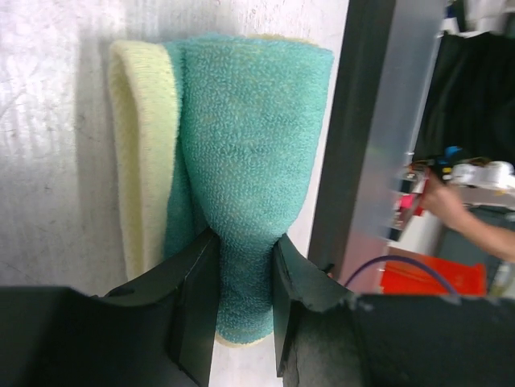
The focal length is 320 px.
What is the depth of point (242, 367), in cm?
24.4
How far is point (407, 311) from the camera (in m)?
0.032
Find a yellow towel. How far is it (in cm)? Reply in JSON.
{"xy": [142, 81], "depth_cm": 8.9}
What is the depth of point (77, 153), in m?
0.097
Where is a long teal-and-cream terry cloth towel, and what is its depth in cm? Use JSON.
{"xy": [249, 97], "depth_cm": 10.0}
